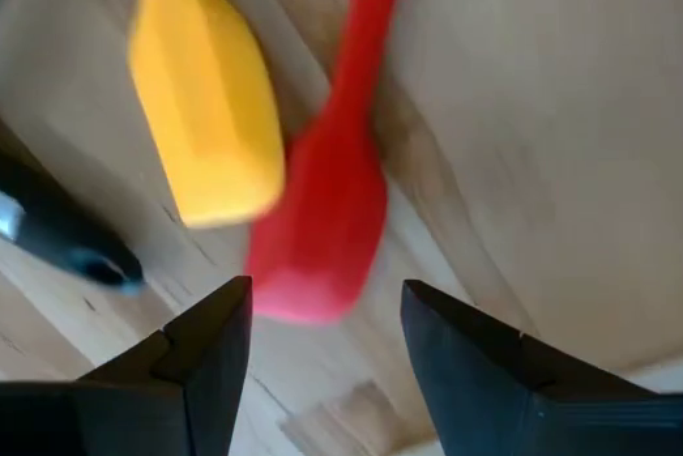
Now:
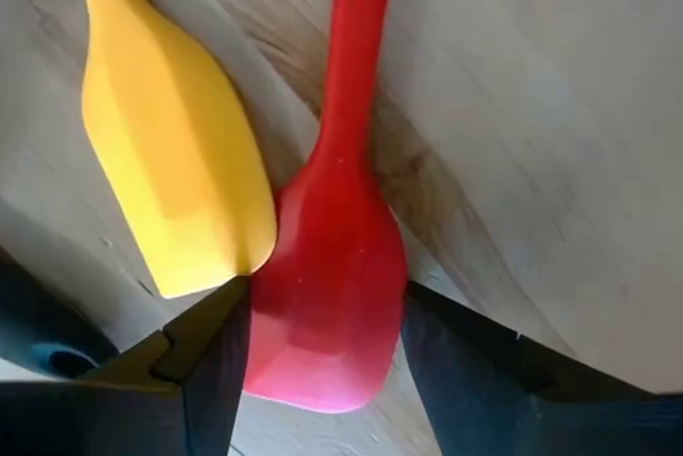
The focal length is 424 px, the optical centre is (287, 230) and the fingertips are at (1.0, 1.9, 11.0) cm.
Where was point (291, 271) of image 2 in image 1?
[295, 208]
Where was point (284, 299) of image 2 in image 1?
[285, 229]
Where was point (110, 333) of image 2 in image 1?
[134, 249]
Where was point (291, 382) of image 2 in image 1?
[283, 298]
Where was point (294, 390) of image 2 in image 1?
[285, 305]
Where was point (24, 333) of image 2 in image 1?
[62, 241]
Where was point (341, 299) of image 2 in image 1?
[331, 233]
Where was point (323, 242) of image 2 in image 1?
[323, 189]
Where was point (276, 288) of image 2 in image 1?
[280, 220]
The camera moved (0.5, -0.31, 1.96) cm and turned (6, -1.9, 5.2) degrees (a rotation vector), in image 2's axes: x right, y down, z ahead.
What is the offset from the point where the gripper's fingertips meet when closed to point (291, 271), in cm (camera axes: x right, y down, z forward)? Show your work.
Match in image 1: (295, 208)
Lens distortion: small
Without the rotation = (295, 208) rotated by (-6, 1.9, -5.2) degrees = (309, 251)
Parallax in y = 251 - 271 = -20 px
Pixels from centre = 251 - 230 = 21 px
Depth = (focal length * move down - pixels from centre * move ahead) / parallax = (424 * (-0.31) - 21 * 1.96) / (-20) = (-131.44 - 41.16) / (-20) = -172.6 / (-20) = 8.6 cm
Right of the camera = (x - centre x) * depth / focal length = (291 - 287) * 8.6 / 424 = 0.1 cm
Down from the camera = (y - centre y) * depth / focal length = (271 - 230) * 8.6 / 424 = 0.8 cm
Offset = (right, down, depth) - fingertips = (0.1, 0.8, 8.6) - (1.0, 1.9, 11.0) = (-0.9, -1.1, -2.4) cm
Between the fingers? no
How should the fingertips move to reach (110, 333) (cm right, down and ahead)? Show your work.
Match in image 1: (134, 249)
Lens distortion: small
Without the rotation = (134, 249) rotated by (-6, 1.9, -5.2) degrees = (152, 307)
Parallax in x = 152 - 110 = 42 px
Pixels from centre = 152 - 287 = -135 px
Depth = (focal length * move right - pixels from centre * move ahead) / parallax = (424 * 0.5 - (-135) * 1.96) / 42 = (212 - (-264.6)) / 42 = 476.6 / 42 = 11.3 cm
Right of the camera = (x - centre x) * depth / focal length = (110 - 287) * 11.3 / 424 = -4.7 cm
Down from the camera = (y - centre y) * depth / focal length = (333 - 230) * 11.3 / 424 = 2.7 cm
Offset = (right, down, depth) - fingertips = (-4.7, 2.7, 11.3) - (1.0, 1.9, 11.0) = (-5.7, 0.8, 0.3) cm
Between the fingers? no
